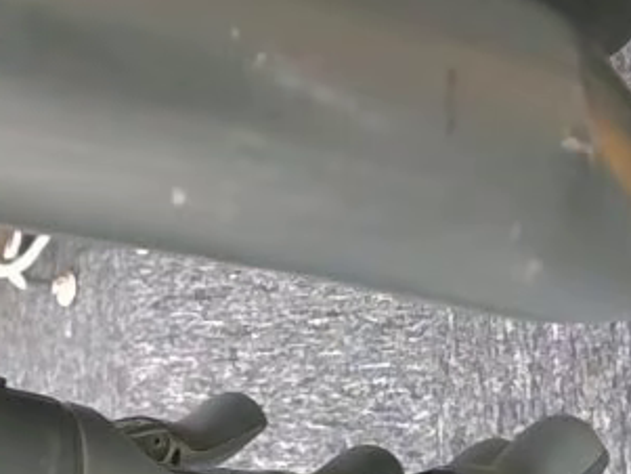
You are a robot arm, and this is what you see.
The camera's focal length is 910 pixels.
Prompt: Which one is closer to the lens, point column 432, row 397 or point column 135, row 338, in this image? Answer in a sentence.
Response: Point column 432, row 397 is nearer.

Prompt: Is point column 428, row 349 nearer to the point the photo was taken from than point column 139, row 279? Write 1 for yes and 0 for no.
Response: 1

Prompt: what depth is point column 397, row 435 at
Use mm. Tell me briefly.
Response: Maybe 822 millimetres.

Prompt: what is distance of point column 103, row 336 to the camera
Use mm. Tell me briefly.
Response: Approximately 1252 millimetres.

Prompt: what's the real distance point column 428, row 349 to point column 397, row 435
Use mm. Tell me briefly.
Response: 88 millimetres

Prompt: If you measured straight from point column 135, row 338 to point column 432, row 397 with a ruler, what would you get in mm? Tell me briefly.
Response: roughly 525 millimetres

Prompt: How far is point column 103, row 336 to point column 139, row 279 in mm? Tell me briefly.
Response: roughly 116 millimetres

